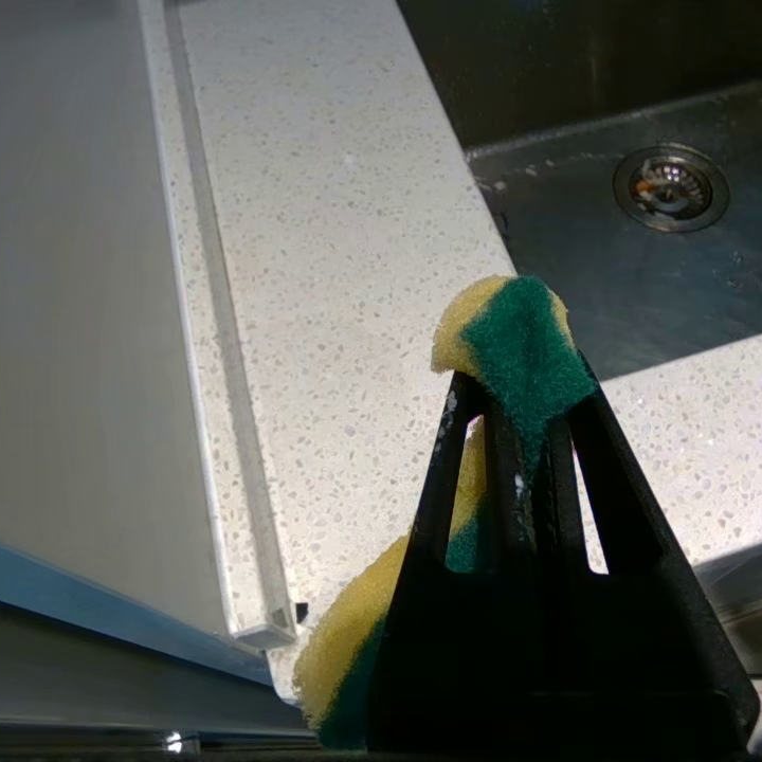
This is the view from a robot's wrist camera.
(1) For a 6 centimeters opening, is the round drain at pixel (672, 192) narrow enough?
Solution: No
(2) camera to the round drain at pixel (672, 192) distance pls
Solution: About 68 centimeters
